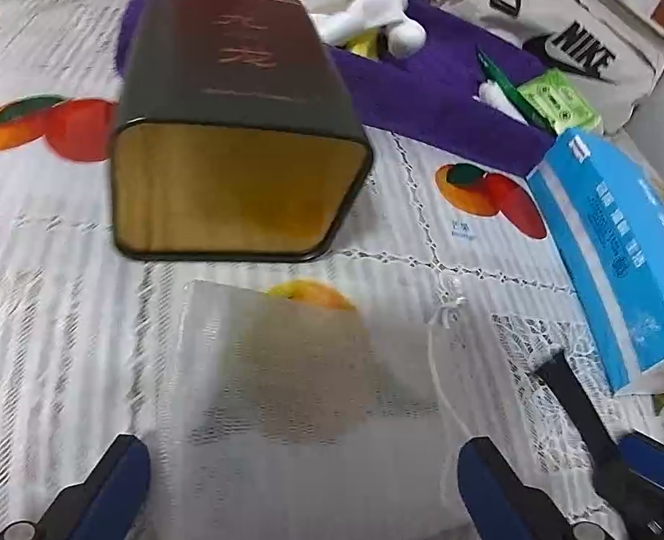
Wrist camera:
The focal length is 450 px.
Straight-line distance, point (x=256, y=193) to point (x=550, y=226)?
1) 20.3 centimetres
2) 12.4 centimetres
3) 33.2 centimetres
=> 1) 20.3 centimetres
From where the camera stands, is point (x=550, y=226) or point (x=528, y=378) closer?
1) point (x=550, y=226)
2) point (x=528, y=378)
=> 2) point (x=528, y=378)
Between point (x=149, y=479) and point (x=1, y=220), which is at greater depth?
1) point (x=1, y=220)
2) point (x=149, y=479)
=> 1) point (x=1, y=220)
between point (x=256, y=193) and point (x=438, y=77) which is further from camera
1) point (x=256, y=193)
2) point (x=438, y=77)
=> 2) point (x=438, y=77)
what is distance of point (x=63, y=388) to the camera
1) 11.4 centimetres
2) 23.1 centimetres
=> 1) 11.4 centimetres
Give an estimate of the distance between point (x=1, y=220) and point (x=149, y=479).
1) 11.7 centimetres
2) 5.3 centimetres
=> 1) 11.7 centimetres
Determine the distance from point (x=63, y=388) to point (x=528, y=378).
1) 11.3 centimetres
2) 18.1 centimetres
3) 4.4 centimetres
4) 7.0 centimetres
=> 2) 18.1 centimetres
